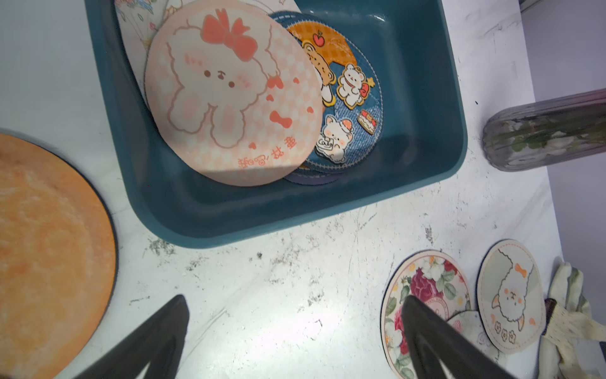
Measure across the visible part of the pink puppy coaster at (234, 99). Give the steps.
Physical span ≈ 17.3 cm
Edge pixels: (169, 145), (295, 40)
Apparent span = √((295 - 169)² + (145 - 40)²) = 164 px
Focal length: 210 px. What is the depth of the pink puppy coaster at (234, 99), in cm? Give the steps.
Depth = focal length · physical span / apparent span = 210 · 17.3 / 164 = 22.2 cm
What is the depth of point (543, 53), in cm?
43.8
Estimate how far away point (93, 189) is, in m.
0.197
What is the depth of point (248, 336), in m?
0.232
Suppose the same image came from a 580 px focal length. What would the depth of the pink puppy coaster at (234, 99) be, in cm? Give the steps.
Depth = focal length · physical span / apparent span = 580 · 17.3 / 164 = 61.2 cm
